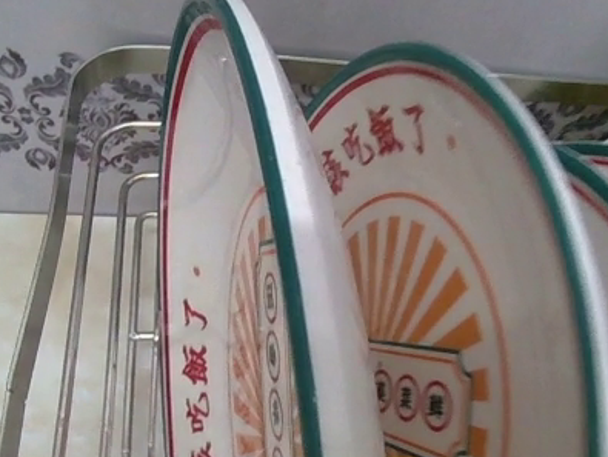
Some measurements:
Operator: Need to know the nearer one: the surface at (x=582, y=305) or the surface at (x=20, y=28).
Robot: Between the surface at (x=582, y=305) and the surface at (x=20, y=28), the one that comes first in depth is the surface at (x=582, y=305).
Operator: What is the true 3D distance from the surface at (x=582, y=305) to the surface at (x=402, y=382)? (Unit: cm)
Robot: The surface at (x=402, y=382) lies at a distance from the surface at (x=582, y=305) of about 8.2 cm.
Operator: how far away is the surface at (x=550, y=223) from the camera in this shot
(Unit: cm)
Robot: The surface at (x=550, y=223) is at a depth of 9.9 cm.
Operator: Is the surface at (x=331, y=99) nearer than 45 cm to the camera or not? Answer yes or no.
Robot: yes
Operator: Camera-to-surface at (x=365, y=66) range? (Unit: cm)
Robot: The photo places the surface at (x=365, y=66) at a depth of 17.5 cm.
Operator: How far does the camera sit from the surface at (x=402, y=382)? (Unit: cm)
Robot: The photo places the surface at (x=402, y=382) at a depth of 16.4 cm.
